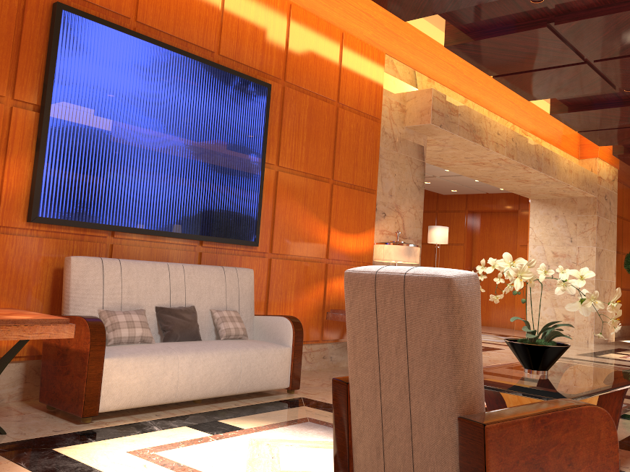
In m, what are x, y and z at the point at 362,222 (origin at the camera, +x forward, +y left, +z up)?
(6.82, -0.50, 0.15)

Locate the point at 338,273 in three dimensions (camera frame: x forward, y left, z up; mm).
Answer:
(6524, -236, -380)

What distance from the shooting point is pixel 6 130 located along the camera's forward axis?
4.03 meters

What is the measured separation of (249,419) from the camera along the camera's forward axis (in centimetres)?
406

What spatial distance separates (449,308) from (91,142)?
132 inches

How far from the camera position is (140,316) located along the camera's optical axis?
4.27 m

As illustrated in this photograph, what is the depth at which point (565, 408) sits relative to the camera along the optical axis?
181 centimetres

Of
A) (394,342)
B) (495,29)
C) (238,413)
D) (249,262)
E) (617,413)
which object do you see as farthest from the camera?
(495,29)

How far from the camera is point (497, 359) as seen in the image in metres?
8.25

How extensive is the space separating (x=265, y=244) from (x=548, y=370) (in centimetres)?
290

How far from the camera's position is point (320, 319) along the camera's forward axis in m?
6.33

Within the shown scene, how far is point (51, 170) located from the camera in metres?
4.18

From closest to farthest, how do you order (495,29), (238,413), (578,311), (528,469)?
1. (528,469)
2. (238,413)
3. (495,29)
4. (578,311)

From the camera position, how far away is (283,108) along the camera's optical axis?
5.89m

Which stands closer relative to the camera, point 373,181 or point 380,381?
point 380,381

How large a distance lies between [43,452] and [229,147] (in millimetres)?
2878

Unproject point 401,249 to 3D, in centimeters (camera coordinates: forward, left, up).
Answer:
(607, -82, -12)

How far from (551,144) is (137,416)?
9.27m

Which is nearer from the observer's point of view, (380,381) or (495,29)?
(380,381)

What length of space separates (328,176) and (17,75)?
3100 mm

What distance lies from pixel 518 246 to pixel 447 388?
43.2 feet

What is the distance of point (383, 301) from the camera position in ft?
6.52

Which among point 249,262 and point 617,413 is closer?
point 617,413
